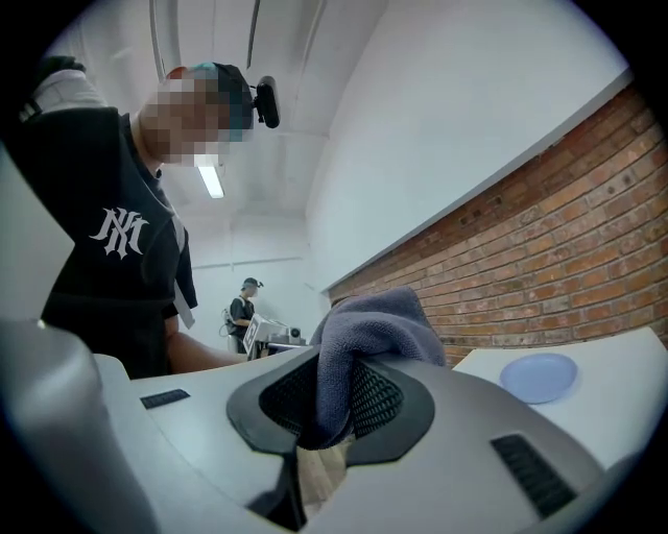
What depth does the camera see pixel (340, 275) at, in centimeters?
169.2 cm.
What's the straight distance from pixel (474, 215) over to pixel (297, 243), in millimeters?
2588 mm.
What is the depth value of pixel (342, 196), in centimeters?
146.0 cm.
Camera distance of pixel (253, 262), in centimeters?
242.5 cm.
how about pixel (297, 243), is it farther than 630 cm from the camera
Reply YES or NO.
NO.
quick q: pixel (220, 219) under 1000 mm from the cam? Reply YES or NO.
NO.
